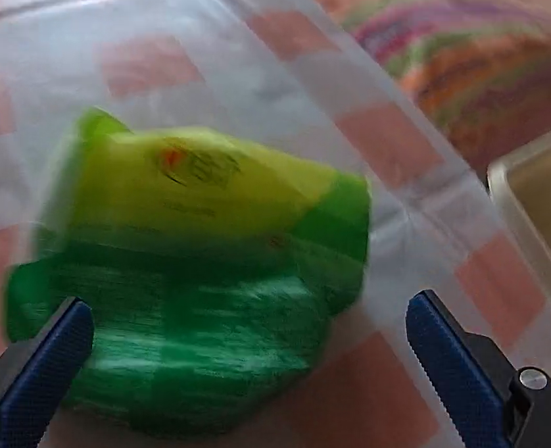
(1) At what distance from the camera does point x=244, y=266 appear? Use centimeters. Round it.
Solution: about 13 cm
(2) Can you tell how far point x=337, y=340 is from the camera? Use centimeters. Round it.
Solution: about 16 cm
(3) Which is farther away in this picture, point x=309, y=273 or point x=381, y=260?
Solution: point x=381, y=260
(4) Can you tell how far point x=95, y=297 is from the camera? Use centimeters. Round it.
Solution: about 12 cm
